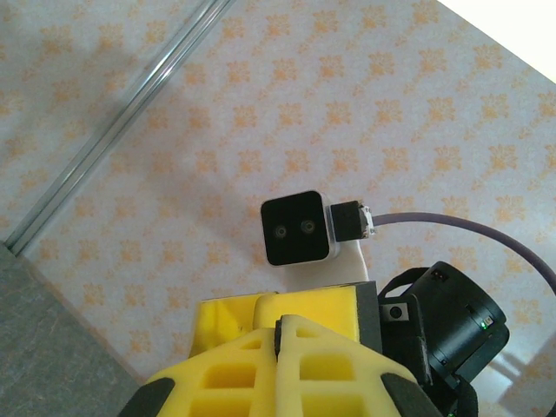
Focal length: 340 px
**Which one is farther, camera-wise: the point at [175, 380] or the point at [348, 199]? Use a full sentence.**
Of the pair the point at [175, 380] and the point at [348, 199], the one farther out is the point at [348, 199].

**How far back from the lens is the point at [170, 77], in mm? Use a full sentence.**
The z-distance from the camera to the point at [170, 77] is 717 millimeters.

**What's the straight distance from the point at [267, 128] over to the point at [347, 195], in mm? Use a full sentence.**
As the crow flies, the point at [267, 128] to the point at [347, 195] is 208 millimeters.

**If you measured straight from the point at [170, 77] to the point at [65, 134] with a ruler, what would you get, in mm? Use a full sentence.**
The point at [65, 134] lies at a distance from the point at [170, 77] of about 235 millimeters.

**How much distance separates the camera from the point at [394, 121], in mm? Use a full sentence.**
In camera coordinates, the point at [394, 121] has a depth of 654 millimeters.

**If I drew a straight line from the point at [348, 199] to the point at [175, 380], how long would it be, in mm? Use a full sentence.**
The point at [175, 380] lies at a distance from the point at [348, 199] of about 623 millimeters.

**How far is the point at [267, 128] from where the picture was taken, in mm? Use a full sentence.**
The camera depth at the point at [267, 128] is 689 millimeters.

